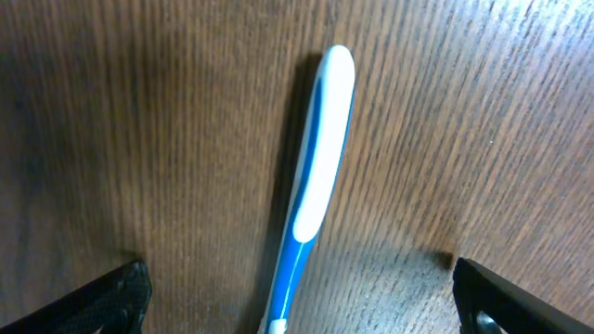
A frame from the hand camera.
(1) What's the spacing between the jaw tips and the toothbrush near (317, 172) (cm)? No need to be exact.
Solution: 4cm
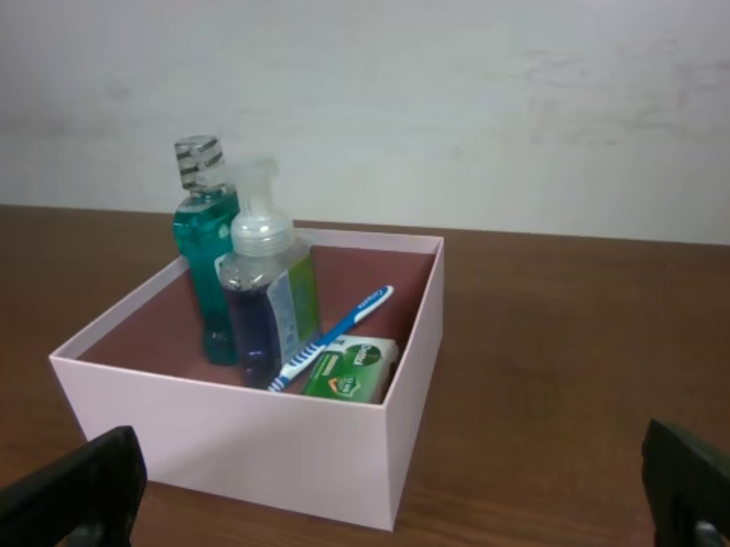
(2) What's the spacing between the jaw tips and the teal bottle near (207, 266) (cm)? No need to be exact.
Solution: 30cm
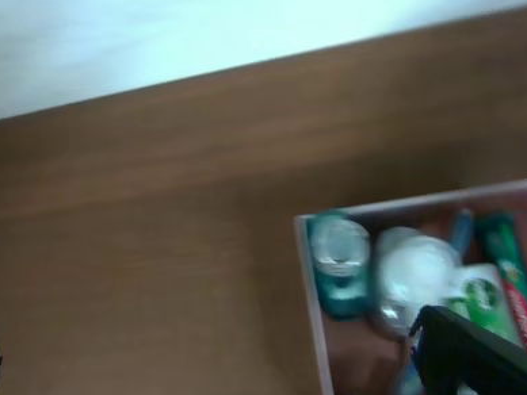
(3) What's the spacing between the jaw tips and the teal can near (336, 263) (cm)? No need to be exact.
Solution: 21cm
